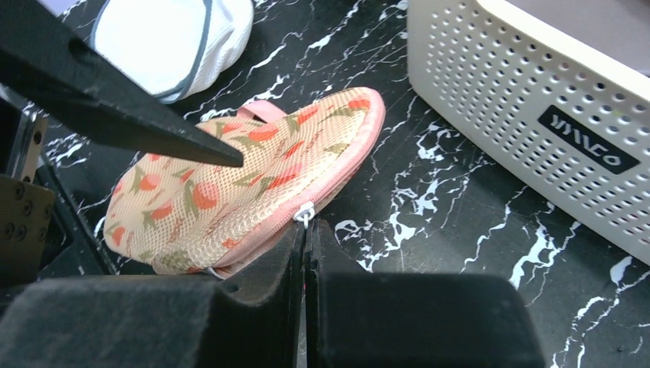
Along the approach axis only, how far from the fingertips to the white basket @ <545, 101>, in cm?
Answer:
Estimated 8.8 centimeters.
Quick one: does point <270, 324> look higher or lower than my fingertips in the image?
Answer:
In the image, point <270, 324> appears lower than the fingertips.
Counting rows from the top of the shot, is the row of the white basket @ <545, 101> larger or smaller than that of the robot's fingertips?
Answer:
The row number is smaller for the white basket @ <545, 101>.
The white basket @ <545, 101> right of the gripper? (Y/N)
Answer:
Y
